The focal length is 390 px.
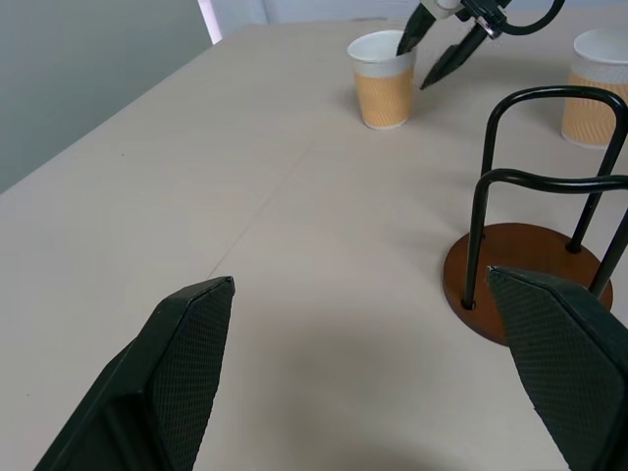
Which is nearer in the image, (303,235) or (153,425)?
(153,425)

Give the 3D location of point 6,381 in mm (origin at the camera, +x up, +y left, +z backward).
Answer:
(-107, 227, -282)

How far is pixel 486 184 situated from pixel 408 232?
0.13 meters

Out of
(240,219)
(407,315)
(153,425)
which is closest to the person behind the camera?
(153,425)

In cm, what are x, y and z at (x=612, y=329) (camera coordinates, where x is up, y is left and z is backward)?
(-1.6, -5.2, -6.7)

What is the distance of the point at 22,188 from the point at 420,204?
49.8 cm

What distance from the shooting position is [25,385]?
10.91 inches

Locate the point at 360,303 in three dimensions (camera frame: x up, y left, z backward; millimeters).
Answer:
(-46, -32, -269)

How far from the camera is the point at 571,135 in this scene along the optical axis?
1.113 feet

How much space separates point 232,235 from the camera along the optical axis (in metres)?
0.34

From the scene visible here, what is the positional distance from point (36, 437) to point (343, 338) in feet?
0.69

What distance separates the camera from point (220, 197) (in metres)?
0.38

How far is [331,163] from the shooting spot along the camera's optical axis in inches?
15.27

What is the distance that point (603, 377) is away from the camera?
62 millimetres

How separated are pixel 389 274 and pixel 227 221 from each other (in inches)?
6.23

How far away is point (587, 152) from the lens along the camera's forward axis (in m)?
0.33

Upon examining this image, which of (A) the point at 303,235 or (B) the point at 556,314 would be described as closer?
(B) the point at 556,314

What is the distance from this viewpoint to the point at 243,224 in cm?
34.9

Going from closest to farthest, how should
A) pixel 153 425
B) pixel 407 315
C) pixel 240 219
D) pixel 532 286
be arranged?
pixel 153 425, pixel 532 286, pixel 407 315, pixel 240 219

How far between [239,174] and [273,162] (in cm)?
3.7

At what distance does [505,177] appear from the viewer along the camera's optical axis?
16.8cm

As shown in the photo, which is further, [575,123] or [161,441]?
[575,123]

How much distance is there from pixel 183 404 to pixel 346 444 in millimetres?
166
